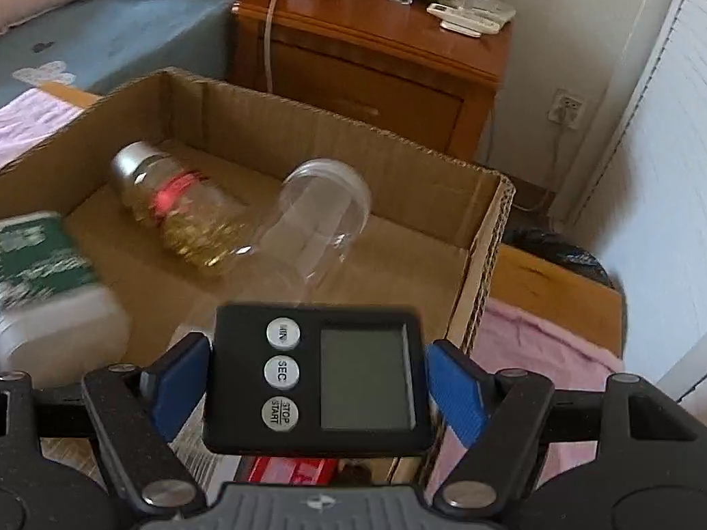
- To end up at the black digital timer, should the box at (426, 248) be nudged left or right?
- left
- relative to the box at (426, 248), is the black digital timer down or up in the photo
- down
- Destination is the box at (426, 248). Moving the black digital timer there: closer to the camera or farther from the camera?
- farther
